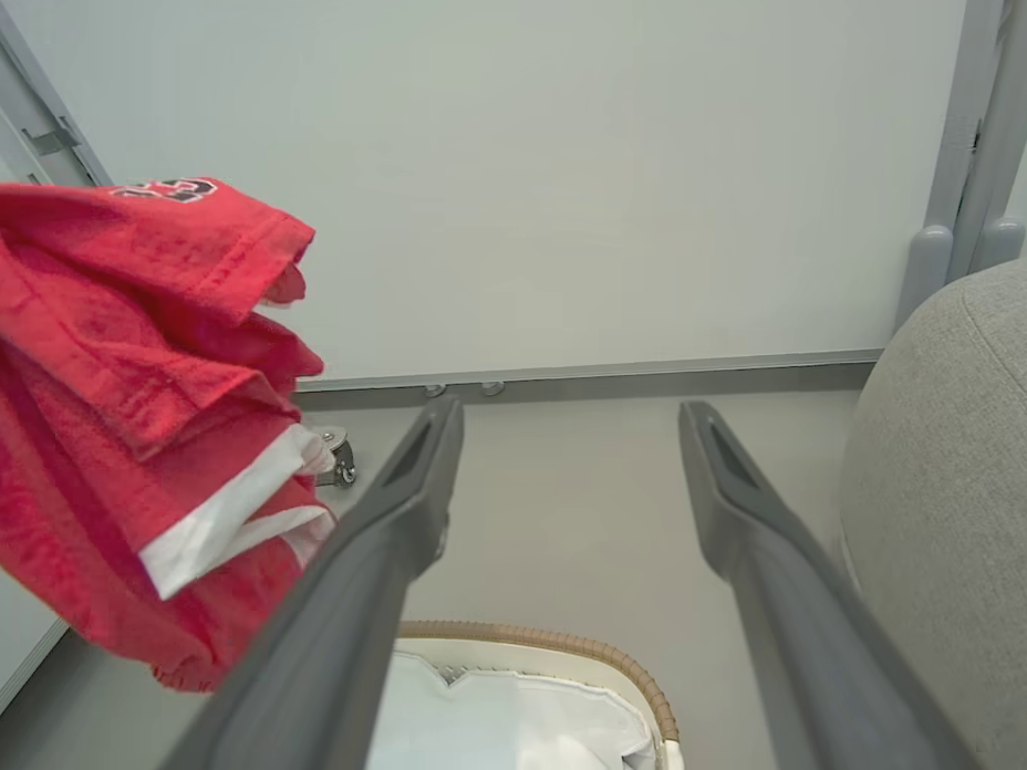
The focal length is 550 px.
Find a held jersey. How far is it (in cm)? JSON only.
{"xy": [74, 394], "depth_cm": 17.0}
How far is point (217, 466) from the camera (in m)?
0.195
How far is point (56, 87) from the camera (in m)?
0.617
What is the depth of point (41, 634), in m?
0.574
